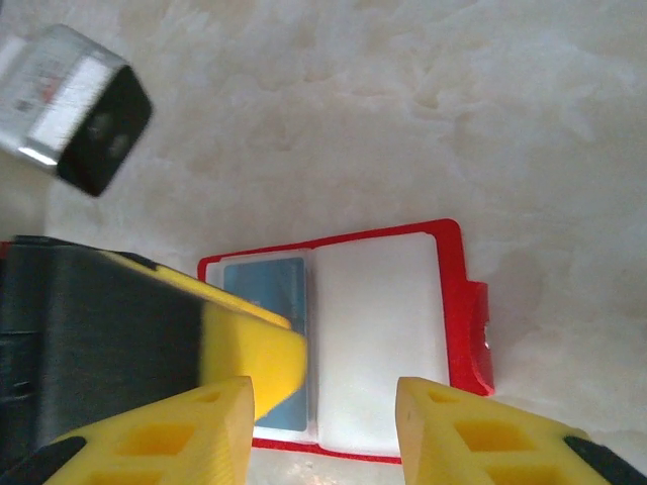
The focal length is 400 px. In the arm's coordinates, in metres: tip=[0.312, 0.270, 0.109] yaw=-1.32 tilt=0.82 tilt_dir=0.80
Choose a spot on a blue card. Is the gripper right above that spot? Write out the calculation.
Blue card: pixel (265, 291)
Spot straight below the gripper: (428, 369)
Offset right in the picture ≈ -0.082 m
Offset up in the picture ≈ 0.038 m
Picture right, in the arm's axes = (cos(yaw), sin(yaw)) = (cos(-1.32), sin(-1.32)) = (0.248, -0.969)
Picture up, in the arm's axes = (-sin(yaw), cos(yaw)) = (0.969, 0.248)
Move = offset right × picture right + offset up × picture up = -0.082 × (0.248, -0.969) + 0.038 × (0.969, 0.248) = (0.016, 0.089) m
Goal = tip + move = (0.312, 0.270) + (0.016, 0.089) = (0.328, 0.359) m
Length of the move = √(0.016² + 0.089²) = 0.090 m
Lined up (within 0.02 m)? 0.090 ≥ 0.02, so no
